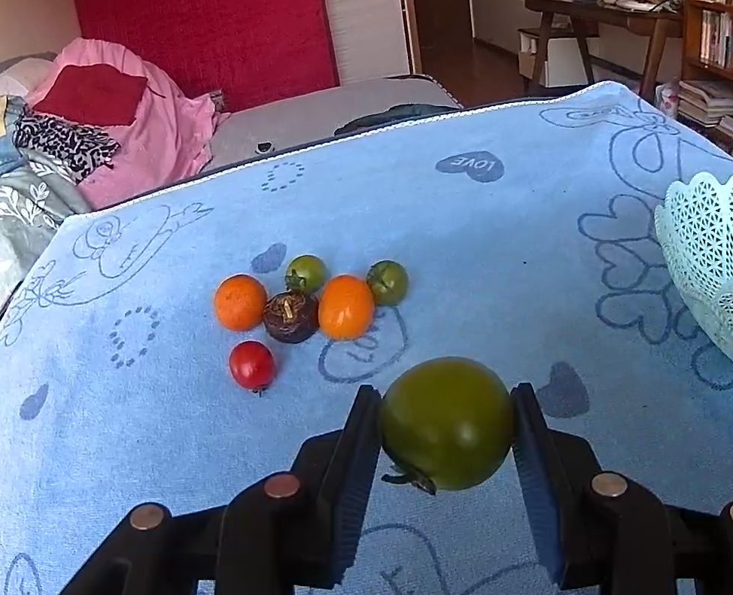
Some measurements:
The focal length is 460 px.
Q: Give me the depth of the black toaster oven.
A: not in this picture
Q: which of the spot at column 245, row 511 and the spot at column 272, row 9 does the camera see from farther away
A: the spot at column 272, row 9
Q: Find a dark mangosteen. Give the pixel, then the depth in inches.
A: column 290, row 314, 11.8 in
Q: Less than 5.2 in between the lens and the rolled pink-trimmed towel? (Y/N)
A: not found
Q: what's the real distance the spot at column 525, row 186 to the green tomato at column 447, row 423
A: 13.5 in
